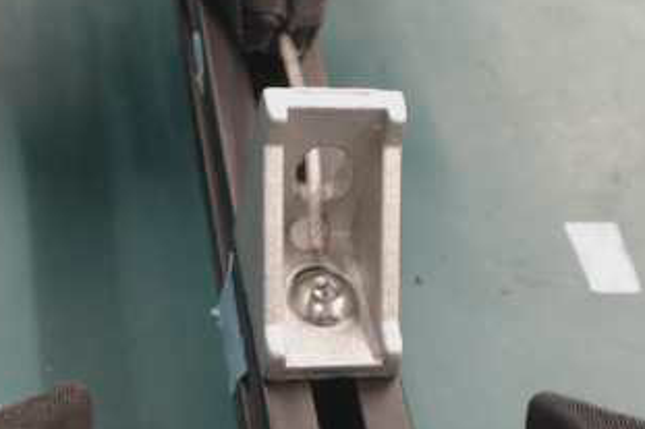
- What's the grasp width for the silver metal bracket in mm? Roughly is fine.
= 23
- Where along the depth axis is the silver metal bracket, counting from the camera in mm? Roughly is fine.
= 184
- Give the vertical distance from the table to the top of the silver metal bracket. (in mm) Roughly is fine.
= 63
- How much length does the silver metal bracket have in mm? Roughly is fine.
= 37
